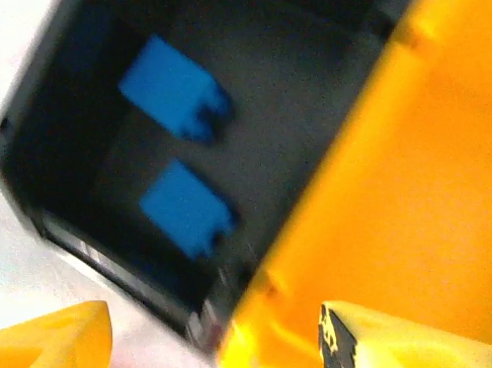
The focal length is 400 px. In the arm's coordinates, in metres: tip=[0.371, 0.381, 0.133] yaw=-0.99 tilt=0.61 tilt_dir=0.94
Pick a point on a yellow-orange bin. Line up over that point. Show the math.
Yellow-orange bin: at (435, 151)
Where the gripper would land: (242, 291)
Gap right in the image ≈ 0.080 m
Gap up in the image ≈ 0.053 m
Image right, in the arm's axes = (cos(yaw), sin(yaw)) = (cos(-0.99), sin(-0.99)) = (0.549, -0.836)
Image up, in the arm's axes = (-sin(yaw), cos(yaw)) = (0.836, 0.549)
Move = gap right * image right + gap up * image up = 0.080 * (0.549, -0.836) + 0.053 * (0.836, 0.549) = (0.088, -0.038) m
Target = tip + move = (0.371, 0.381) + (0.088, -0.038) = (0.459, 0.343) m
Distance to move = sqrt(0.088^2 + (-0.038)^2) = 0.096 m
Lined up before moving (within 0.02 m)? 0.096 >= 0.02, so no
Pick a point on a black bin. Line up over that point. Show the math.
Black bin: at (61, 80)
Where the gripper would land: (242, 291)
Gap right in the image ≈ -0.078 m
Gap up in the image ≈ 0.082 m
Image right, in the arm's axes = (cos(yaw), sin(yaw)) = (cos(-0.99), sin(-0.99)) = (0.549, -0.836)
Image up, in the arm's axes = (-sin(yaw), cos(yaw)) = (0.836, 0.549)
Move = gap right * image right + gap up * image up = -0.078 * (0.549, -0.836) + 0.082 * (0.836, 0.549) = (0.026, 0.110) m
Target = tip + move = (0.371, 0.381) + (0.026, 0.110) = (0.397, 0.491) m
Distance to move = sqrt(0.026^2 + 0.110^2) = 0.113 m
Lined up before moving (within 0.02 m)? 0.113 >= 0.02, so no
